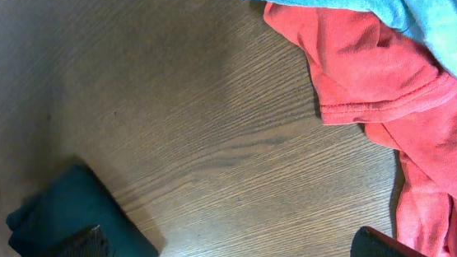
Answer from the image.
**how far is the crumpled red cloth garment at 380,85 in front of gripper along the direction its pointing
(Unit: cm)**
10.5

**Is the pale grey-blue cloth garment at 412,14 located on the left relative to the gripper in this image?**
No.

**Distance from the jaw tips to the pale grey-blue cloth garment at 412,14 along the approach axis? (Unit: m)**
0.096

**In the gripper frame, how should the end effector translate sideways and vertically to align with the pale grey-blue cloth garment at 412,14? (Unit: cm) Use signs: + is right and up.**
[10.4, 7.4]

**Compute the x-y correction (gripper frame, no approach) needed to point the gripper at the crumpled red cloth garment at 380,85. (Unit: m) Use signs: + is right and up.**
[0.100, 0.032]

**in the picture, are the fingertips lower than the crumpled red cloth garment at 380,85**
Yes.

